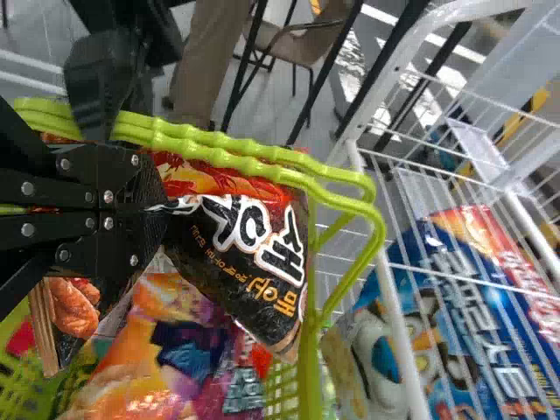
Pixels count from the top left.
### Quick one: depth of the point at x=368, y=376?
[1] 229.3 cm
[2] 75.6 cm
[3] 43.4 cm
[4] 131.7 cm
3

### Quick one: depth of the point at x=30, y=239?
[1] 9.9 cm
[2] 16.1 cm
1

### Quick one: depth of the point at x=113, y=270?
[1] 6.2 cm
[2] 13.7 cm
2

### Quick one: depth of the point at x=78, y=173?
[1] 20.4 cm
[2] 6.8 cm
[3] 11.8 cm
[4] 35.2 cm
3

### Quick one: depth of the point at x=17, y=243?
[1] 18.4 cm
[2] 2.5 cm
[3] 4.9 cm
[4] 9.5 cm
4

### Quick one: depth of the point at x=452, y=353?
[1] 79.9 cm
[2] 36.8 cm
2

